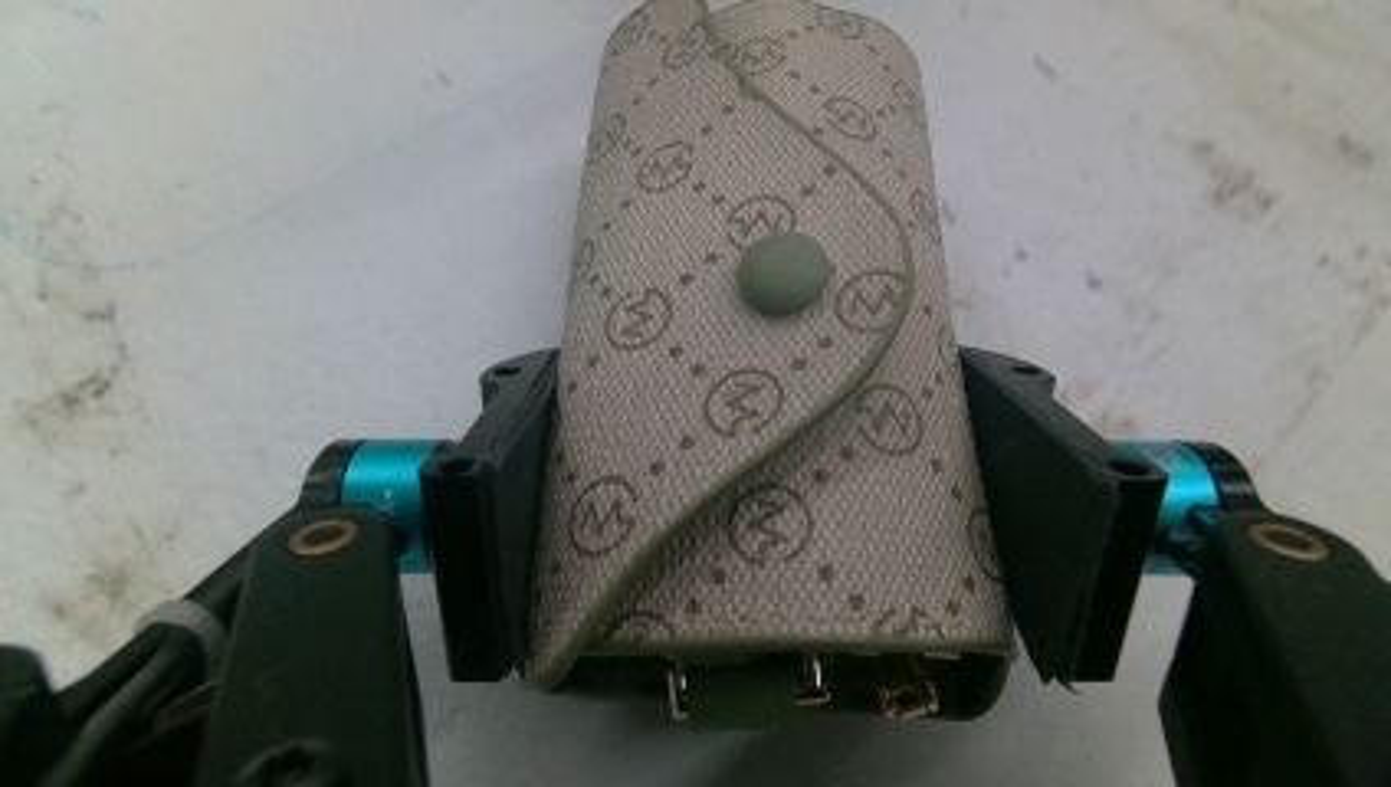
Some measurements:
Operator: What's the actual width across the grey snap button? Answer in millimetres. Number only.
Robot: 11
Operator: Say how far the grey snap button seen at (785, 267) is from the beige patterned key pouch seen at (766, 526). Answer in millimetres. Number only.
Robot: 31
